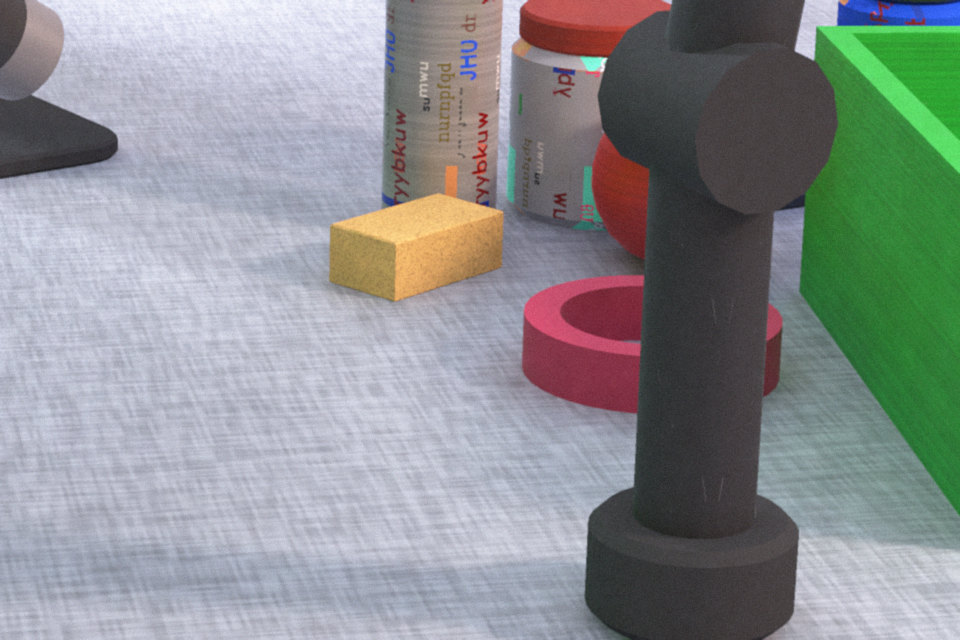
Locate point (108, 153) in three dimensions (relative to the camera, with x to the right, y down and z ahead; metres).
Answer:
(-0.183, -0.082, 1.599)

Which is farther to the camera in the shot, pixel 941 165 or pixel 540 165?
pixel 540 165

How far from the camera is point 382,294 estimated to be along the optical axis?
4.614 ft

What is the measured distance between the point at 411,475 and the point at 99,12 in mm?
758

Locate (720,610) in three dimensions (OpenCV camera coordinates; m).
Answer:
(0.078, 0.095, 1.058)

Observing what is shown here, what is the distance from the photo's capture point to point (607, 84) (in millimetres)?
1047

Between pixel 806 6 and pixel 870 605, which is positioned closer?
pixel 870 605

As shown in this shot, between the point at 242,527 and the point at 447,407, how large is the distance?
14.9 centimetres

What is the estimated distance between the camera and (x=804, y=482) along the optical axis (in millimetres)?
1214

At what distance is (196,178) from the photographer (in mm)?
1576

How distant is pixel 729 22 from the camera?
1.014 m

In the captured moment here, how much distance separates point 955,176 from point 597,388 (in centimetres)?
17.8

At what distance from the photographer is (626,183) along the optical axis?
56.23 inches

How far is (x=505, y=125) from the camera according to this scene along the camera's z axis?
1688 mm

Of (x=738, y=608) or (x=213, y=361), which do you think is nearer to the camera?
(x=738, y=608)

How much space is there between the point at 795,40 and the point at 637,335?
348mm

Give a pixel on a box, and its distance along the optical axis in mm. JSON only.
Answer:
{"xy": [415, 247], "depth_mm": 1405}

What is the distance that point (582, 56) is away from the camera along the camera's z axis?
1488mm
